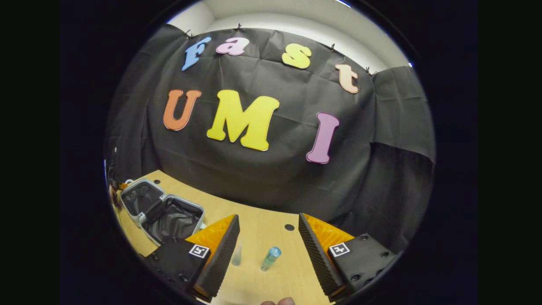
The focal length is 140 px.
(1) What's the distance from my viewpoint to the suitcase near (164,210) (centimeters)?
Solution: 42.9 cm or so.
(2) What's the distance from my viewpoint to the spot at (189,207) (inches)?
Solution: Looks like 20.0 in.
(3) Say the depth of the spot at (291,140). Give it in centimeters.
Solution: That's 72.4 cm.
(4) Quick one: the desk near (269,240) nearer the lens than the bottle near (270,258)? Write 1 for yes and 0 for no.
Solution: 0
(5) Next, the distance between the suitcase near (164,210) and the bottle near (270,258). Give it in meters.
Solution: It's about 0.515 m.
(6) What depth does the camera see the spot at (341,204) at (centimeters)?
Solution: Roughly 86.2 cm.
